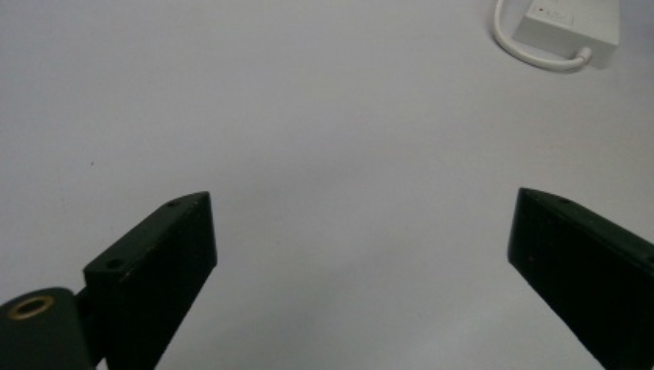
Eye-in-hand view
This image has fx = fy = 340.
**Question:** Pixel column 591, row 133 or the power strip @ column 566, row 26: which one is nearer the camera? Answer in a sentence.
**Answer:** The nearer one is pixel column 591, row 133.

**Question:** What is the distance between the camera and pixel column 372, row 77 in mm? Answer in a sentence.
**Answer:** Pixel column 372, row 77 sits about 270 mm away.

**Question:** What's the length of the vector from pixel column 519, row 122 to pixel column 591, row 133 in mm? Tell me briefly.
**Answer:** About 57 mm.

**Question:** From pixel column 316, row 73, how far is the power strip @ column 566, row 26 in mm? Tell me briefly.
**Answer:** About 247 mm, straight-line.

